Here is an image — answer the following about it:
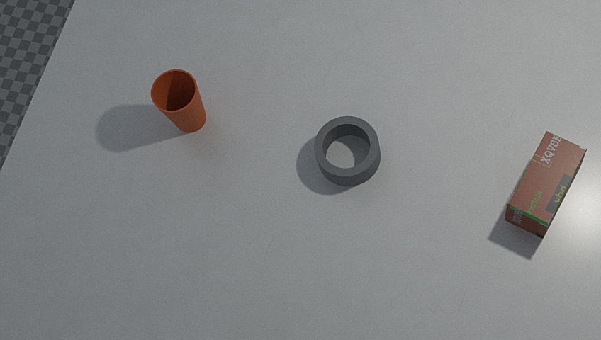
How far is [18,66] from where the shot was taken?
107.53 inches

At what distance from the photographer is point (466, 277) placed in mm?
1446

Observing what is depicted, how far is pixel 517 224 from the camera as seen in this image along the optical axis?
1451mm

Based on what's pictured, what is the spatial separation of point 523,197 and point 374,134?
0.835 feet

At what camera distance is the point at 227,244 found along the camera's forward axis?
1.519 metres

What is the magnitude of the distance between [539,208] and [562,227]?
0.089 metres

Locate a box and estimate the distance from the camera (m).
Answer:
(544, 184), 1.398 m

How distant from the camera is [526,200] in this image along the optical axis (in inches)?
54.83

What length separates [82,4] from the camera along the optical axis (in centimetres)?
172.2

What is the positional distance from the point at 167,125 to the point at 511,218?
59.2 cm

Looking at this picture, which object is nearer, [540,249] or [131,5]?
[540,249]

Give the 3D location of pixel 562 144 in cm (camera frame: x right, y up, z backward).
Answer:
(39.2, 3.8, -141.5)

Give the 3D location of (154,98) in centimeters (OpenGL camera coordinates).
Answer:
(-23.4, 11.5, -151.7)

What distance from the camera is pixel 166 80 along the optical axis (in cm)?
153.4

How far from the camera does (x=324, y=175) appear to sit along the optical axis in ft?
5.023

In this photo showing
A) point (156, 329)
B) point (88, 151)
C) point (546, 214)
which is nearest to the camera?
point (546, 214)

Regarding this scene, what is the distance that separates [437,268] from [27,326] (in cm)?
66.0

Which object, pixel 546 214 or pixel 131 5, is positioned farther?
pixel 131 5
